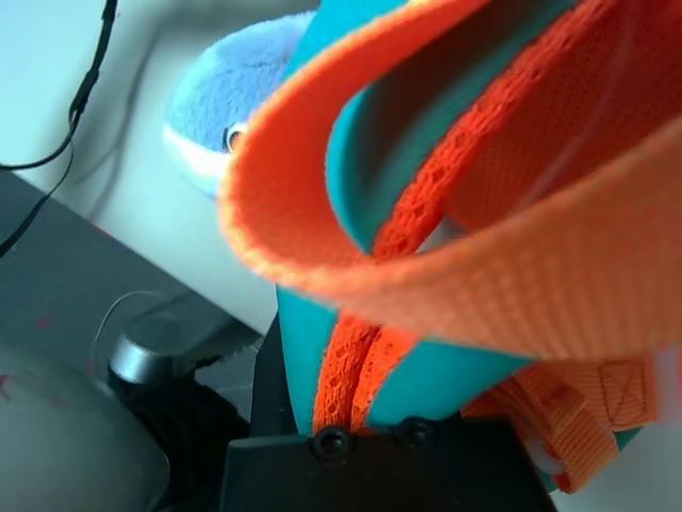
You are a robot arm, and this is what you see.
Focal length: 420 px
Estimate how far from the lens pixel 257,280 is. Tell me briefly.
Looks like 363 mm.

What's the depth of pixel 661,440 in this frame? Tell me briefly.
Approximately 235 mm.

How far is pixel 213,214 from me, looking through this camera? Tell me briefly.
Around 395 mm.

how far apart pixel 661,440 and pixel 213,214
Tell me briefly.
Best guess: 367 mm.

